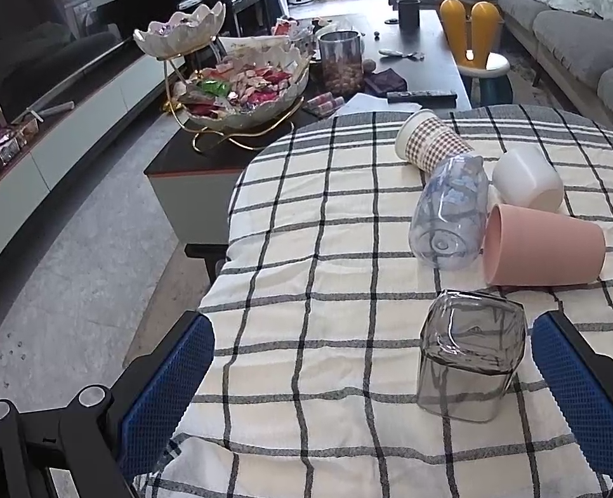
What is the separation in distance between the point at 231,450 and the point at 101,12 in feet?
9.34

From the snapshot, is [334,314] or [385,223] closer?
[334,314]

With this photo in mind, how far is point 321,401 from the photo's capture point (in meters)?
0.30

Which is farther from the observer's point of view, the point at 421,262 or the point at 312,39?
the point at 312,39

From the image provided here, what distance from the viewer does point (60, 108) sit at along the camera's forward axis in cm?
140.7

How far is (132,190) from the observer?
156.4cm

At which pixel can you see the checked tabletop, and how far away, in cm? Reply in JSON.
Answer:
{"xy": [327, 255], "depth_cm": 40.6}

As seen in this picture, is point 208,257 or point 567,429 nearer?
point 567,429

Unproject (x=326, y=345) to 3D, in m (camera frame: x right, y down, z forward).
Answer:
(0.016, 0.084, 0.332)

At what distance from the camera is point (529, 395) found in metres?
0.26

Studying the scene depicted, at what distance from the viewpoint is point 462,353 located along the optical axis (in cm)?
21.0

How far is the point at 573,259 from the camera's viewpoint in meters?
0.28

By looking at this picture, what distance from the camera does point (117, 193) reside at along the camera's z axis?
1.56 metres

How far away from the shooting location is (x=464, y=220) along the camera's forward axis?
320 millimetres

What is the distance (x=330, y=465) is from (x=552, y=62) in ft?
5.74

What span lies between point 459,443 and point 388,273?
178 millimetres

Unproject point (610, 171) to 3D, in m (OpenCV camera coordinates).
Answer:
(0.403, -0.095, 0.399)

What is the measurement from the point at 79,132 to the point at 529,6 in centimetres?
224.6
